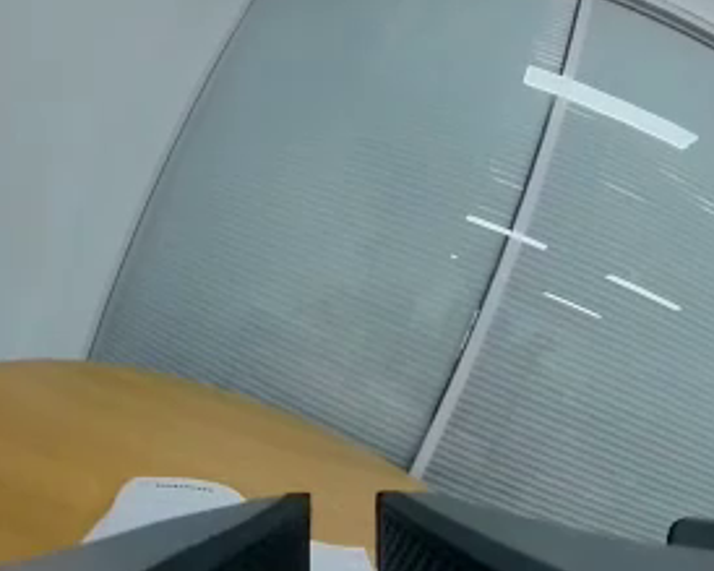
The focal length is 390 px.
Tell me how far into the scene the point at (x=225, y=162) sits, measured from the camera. Roughly 1184 mm.
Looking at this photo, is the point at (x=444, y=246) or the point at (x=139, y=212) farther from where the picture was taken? The point at (x=139, y=212).
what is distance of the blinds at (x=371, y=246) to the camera Roughly 1074 mm.
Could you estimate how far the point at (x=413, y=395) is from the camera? Roughly 997 mm.
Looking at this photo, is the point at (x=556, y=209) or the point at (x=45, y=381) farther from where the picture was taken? The point at (x=556, y=209).
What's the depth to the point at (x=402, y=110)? Roughly 1126 mm.
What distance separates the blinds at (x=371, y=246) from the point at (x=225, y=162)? Roughly 546 mm.
